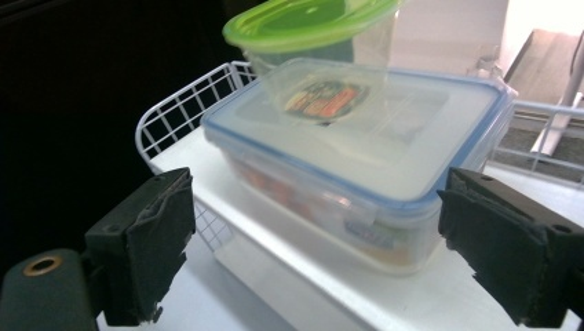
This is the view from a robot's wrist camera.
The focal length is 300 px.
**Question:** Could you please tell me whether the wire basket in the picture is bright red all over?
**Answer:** No, the wire basket is white.

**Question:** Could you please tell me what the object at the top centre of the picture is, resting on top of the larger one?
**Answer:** It is a clear plastic container with a green lid.

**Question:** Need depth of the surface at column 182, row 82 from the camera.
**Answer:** Looks like 50.3 inches.

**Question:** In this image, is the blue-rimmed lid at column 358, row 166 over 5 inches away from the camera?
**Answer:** Yep

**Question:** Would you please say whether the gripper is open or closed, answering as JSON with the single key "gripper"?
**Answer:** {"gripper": "open"}

